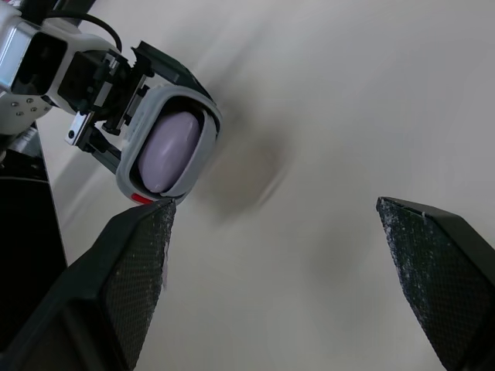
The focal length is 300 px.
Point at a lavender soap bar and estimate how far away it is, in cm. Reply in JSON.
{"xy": [168, 151], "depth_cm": 16.6}
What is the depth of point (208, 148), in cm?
17.6
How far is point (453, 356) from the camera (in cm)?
6.7
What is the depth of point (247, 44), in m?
0.318
